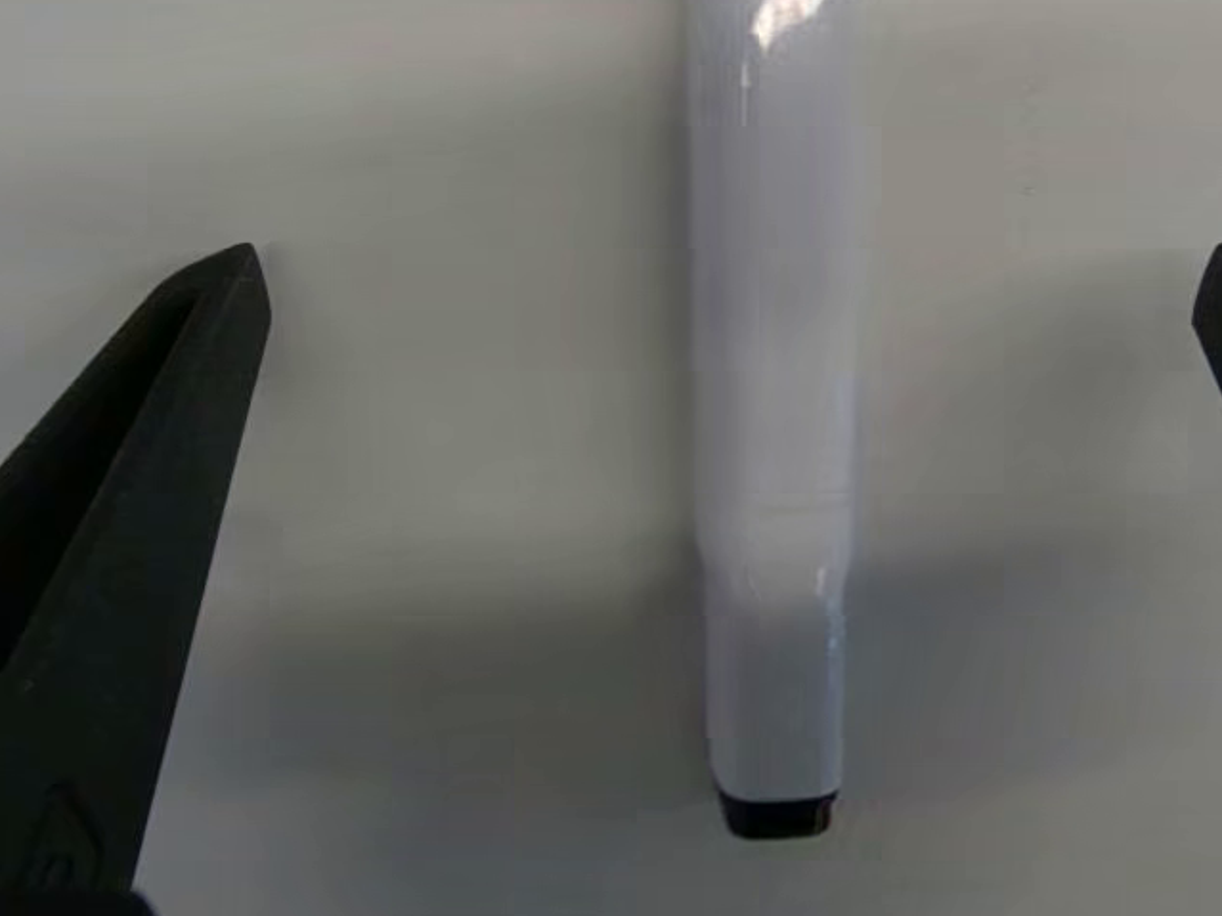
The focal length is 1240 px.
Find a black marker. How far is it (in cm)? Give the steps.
Location: (771, 209)
Endpoints: (689, 238), (857, 238)
Size in pixels = 857 - 689 = 168 px
Physical size ≈ 1.8 cm
Distance = focal length · physical size / size in pixels = 1240 · 1.8 / 168 = 13.3 cm
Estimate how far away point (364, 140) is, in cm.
13.3
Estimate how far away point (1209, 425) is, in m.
0.144
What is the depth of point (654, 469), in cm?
13.9
